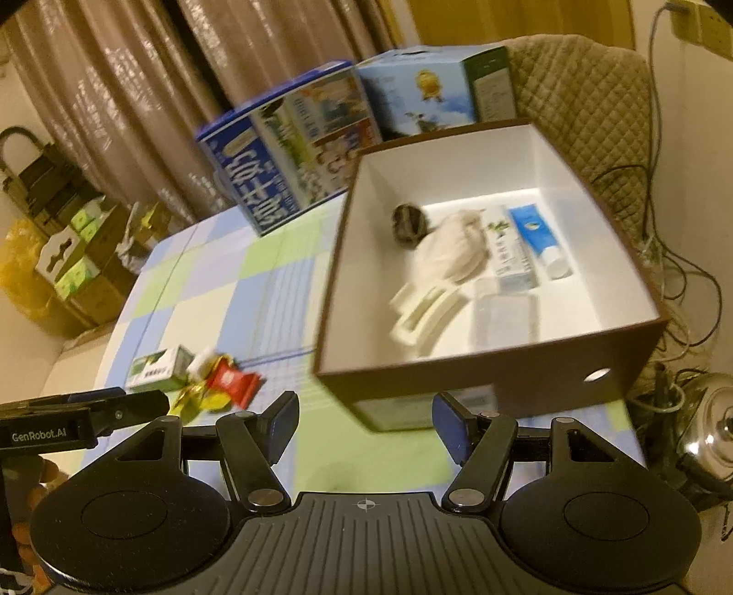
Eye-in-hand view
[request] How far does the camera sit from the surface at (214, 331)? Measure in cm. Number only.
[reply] 49
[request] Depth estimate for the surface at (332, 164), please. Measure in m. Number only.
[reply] 0.56
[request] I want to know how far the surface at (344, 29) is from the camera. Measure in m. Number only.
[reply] 0.99
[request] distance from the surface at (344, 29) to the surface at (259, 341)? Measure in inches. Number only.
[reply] 51
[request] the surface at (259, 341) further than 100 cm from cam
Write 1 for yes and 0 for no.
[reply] 0
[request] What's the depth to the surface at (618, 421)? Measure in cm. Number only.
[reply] 23
